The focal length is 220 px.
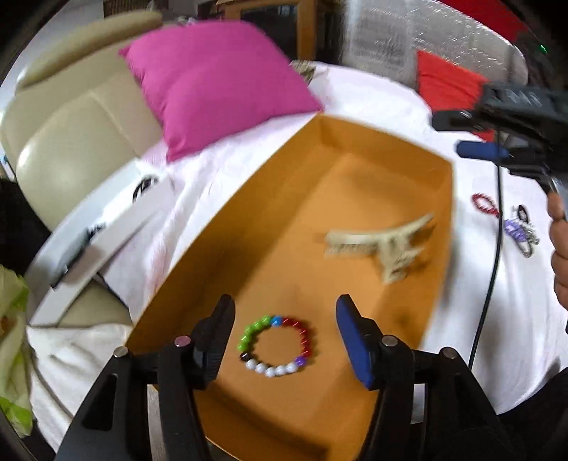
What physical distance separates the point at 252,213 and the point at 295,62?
1.766 feet

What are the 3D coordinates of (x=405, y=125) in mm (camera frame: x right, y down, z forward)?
(304, -294, 422)

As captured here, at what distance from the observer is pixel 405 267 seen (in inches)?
7.40

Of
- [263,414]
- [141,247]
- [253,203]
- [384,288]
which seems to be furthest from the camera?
[141,247]

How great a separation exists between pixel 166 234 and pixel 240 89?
294mm

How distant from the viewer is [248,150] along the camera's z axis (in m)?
0.338

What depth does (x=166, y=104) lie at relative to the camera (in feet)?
0.911

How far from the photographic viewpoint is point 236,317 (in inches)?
7.45

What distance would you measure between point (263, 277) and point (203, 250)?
0.062 m

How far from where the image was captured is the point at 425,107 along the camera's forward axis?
45.2cm

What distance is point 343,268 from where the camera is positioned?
20.2 cm

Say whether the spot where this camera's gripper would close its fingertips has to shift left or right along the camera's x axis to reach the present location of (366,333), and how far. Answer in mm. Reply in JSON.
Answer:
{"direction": "right", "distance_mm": 34}

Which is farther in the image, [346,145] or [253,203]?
[346,145]

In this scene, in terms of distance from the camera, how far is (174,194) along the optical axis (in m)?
0.279

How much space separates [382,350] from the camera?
7.0 cm

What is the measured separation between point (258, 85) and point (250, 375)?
459mm

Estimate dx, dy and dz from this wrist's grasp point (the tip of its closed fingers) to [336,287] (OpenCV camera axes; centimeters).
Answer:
(4.9, 0.6, 6.3)

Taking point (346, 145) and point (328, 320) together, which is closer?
point (328, 320)

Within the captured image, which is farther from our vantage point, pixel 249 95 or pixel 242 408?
pixel 249 95

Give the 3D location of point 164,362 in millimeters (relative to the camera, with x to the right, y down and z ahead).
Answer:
(-42, 42, 59)

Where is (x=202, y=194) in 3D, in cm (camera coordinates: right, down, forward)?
(-10.9, -6.5, 27.3)

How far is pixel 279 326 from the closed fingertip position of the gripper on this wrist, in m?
0.064

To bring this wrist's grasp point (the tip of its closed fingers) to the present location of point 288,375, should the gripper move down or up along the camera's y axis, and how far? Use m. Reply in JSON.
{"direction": "down", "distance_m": 0.077}

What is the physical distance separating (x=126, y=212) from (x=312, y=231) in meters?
0.235

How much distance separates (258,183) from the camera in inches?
8.38

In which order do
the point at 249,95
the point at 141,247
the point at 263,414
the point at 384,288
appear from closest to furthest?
1. the point at 263,414
2. the point at 384,288
3. the point at 141,247
4. the point at 249,95

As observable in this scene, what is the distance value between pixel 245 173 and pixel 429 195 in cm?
25.9
